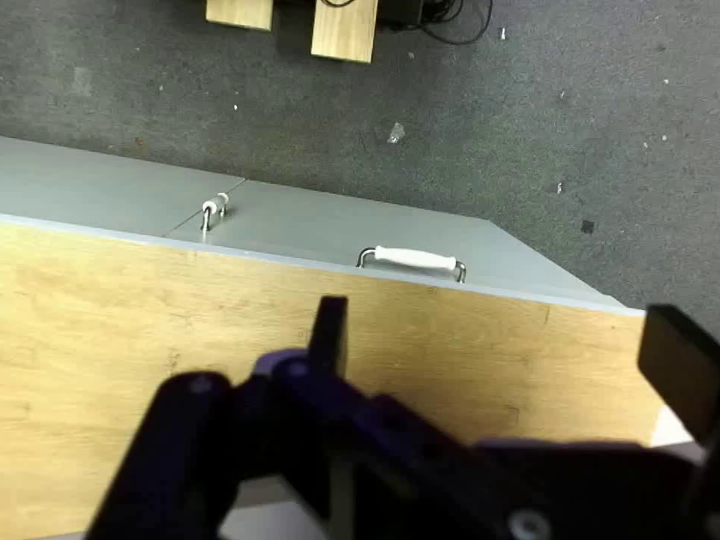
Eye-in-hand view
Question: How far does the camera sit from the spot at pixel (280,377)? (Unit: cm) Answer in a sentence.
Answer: The camera sees the spot at pixel (280,377) at a depth of 11.0 centimetres.

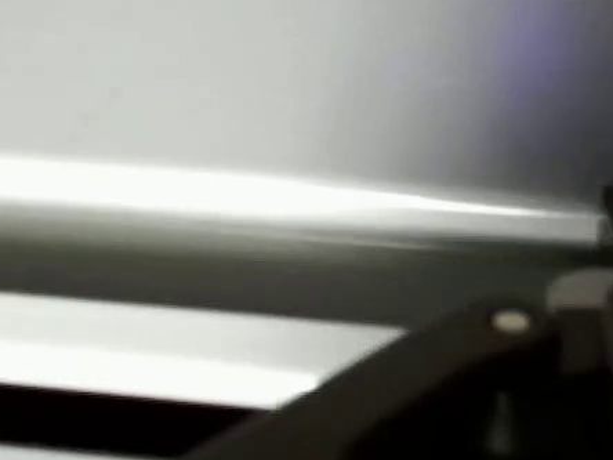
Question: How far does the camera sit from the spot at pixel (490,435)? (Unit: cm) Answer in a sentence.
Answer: The camera sees the spot at pixel (490,435) at a depth of 11.8 centimetres.

